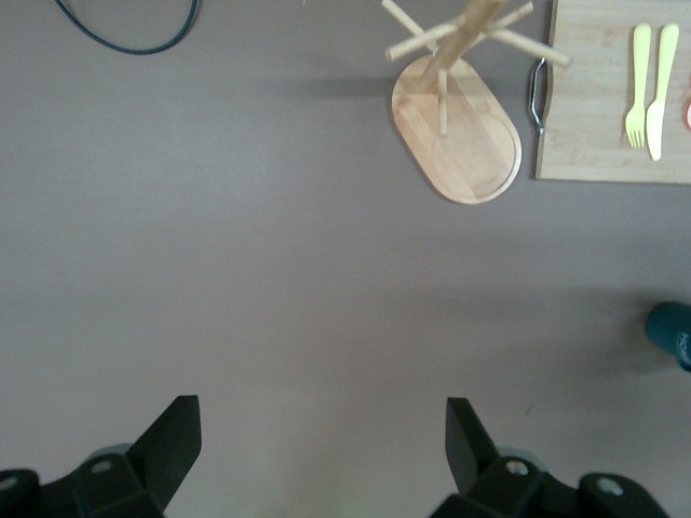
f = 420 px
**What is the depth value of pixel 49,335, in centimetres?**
63.2 cm

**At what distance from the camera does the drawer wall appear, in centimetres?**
I'd need a view that shows the drawer wall, and this one doesn't.

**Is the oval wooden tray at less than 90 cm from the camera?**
yes

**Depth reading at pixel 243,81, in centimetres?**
57.6 cm

